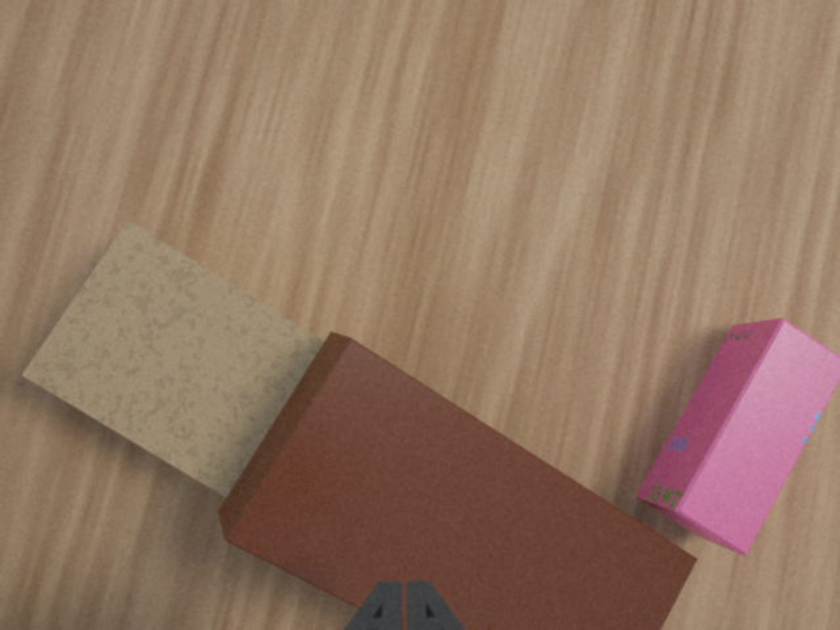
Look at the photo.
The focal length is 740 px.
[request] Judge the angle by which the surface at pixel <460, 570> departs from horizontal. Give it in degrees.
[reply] 15°
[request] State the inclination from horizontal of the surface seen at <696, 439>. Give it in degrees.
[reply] 90°
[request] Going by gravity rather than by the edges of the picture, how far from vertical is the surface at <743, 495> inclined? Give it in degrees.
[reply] 90°
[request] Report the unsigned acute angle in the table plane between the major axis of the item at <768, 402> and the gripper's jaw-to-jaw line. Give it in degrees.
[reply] 58°
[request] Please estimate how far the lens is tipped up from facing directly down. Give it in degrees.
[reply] 8°
